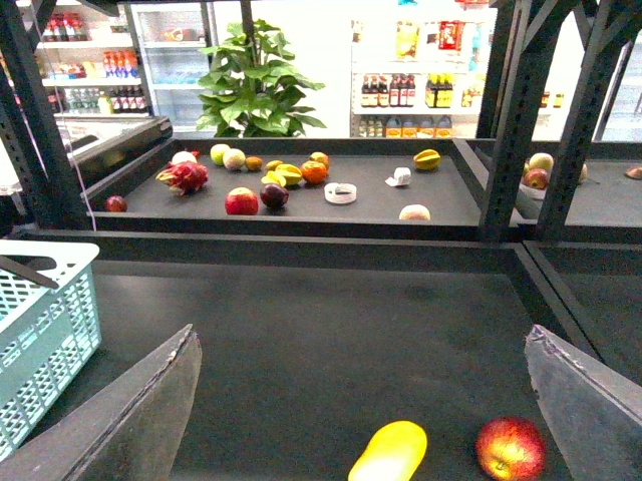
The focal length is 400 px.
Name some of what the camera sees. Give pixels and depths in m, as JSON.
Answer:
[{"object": "red apple", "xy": [512, 447], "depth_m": 0.474}]

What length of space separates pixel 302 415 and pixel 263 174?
0.996 meters

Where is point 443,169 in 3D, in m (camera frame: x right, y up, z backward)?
(0.443, 0.273, -1.444)

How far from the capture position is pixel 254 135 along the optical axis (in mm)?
2352

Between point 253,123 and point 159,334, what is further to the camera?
point 253,123

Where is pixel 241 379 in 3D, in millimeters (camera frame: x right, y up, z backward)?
(-133, -222, -657)

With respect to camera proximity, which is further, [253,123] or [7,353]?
[253,123]

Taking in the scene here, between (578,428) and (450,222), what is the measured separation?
0.920m

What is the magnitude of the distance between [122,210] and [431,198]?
92.9 centimetres

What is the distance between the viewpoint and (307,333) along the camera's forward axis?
74.6cm

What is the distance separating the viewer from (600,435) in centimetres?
7.6

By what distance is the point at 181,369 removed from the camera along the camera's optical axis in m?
0.086

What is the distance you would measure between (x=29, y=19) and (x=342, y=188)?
2.847 feet

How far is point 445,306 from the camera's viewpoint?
2.636 feet

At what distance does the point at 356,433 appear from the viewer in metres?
0.570

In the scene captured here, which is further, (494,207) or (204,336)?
(494,207)

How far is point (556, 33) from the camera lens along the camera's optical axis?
661 millimetres

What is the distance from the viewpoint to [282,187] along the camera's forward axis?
1.211 metres
